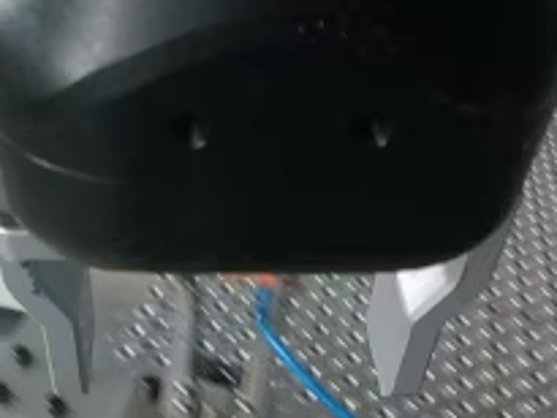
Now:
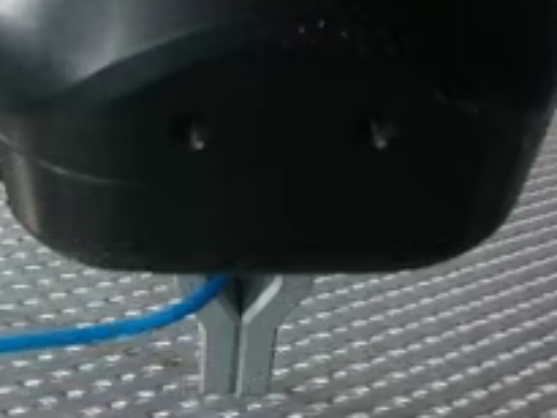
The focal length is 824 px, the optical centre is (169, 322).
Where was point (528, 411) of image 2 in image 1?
out of view
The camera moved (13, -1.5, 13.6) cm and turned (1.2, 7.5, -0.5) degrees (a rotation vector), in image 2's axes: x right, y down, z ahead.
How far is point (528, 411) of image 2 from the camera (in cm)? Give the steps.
Match in image 1: out of view, so can't triangulate
Depth ≈ 41.2 cm
